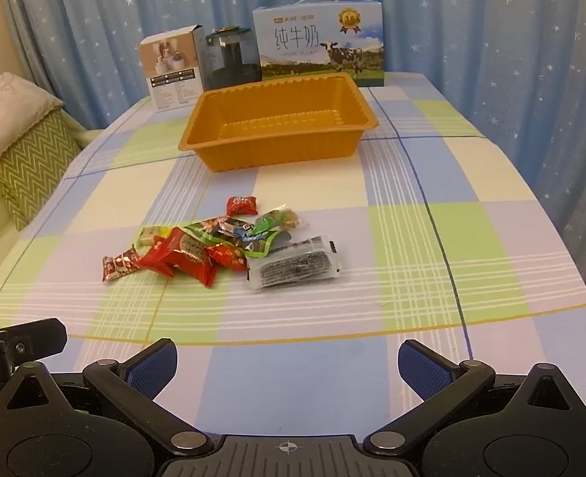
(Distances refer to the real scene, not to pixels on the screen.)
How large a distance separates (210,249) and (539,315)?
33.6 centimetres

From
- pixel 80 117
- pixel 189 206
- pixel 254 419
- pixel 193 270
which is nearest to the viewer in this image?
pixel 254 419

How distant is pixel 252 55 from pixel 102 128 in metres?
1.073

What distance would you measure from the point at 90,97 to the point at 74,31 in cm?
34.6

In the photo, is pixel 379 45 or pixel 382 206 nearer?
pixel 382 206

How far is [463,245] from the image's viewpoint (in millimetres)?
335

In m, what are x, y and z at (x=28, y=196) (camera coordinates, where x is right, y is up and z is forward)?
(-1.024, 0.182, 1.018)

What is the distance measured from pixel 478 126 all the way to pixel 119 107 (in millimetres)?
1388

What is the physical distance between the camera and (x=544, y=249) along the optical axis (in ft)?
1.026

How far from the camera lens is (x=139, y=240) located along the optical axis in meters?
0.384

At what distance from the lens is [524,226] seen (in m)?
0.343

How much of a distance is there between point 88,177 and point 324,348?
0.546 meters

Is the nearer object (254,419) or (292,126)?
(254,419)

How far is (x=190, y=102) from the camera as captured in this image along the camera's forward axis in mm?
743

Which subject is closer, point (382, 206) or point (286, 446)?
point (286, 446)

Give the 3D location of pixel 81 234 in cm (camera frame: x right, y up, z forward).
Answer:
(-31.1, 1.1, 43.0)

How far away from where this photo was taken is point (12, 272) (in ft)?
1.269

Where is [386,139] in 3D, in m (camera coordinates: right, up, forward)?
(0.150, 0.161, 0.517)

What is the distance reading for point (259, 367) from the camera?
0.861 ft

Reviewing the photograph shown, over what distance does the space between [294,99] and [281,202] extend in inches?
10.37

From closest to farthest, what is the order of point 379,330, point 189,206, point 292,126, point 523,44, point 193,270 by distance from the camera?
1. point 379,330
2. point 193,270
3. point 189,206
4. point 292,126
5. point 523,44

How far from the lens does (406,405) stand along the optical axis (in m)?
0.223

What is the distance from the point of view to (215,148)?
1.465ft
